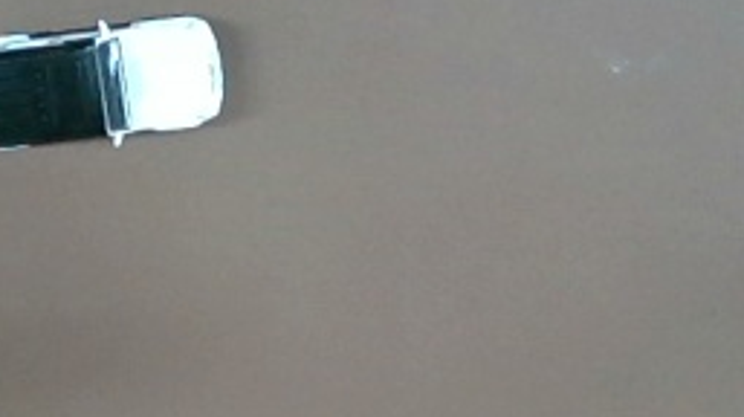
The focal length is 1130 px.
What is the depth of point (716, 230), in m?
0.54
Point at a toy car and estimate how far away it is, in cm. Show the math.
Position in the image: (143, 76)
Opposite edges: (72, 32), (78, 138)
Apparent size = √((78 − 72)² + (138 − 32)²) = 106 px
Actual size ≈ 4.8 cm
Depth = focal length × actual size / apparent size = 1130 × 4.8 / 106 = 51.2 cm
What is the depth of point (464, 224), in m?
0.55
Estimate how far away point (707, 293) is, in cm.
54.6
